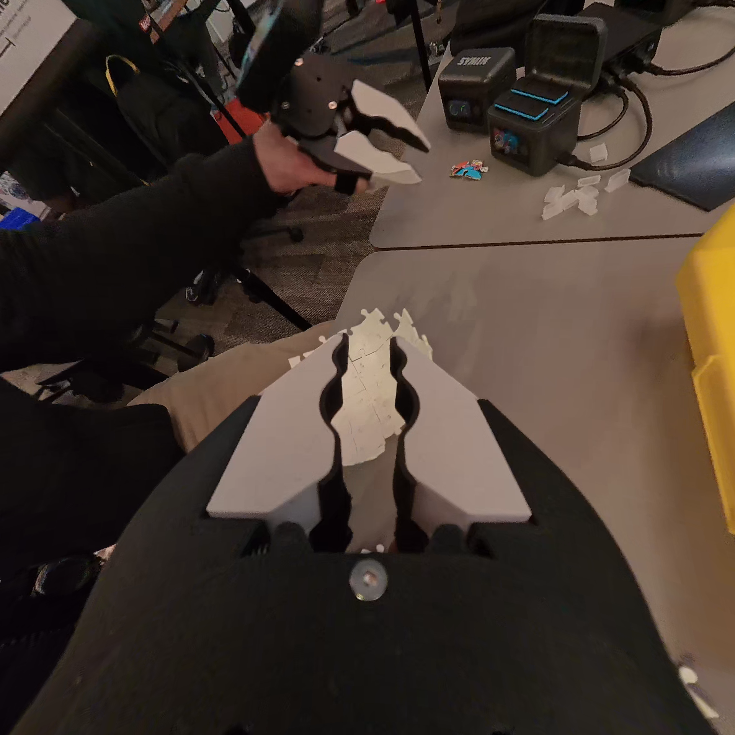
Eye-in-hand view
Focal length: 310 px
[INFO] pixel [190, 317] range from camera: 184 cm.
[INFO] pixel [618, 386] range from camera: 20 cm.
[INFO] pixel [268, 320] range from camera: 151 cm.
[INFO] pixel [110, 69] range from camera: 91 cm.
[INFO] pixel [549, 342] range from camera: 23 cm.
[INFO] pixel [626, 440] range from camera: 19 cm.
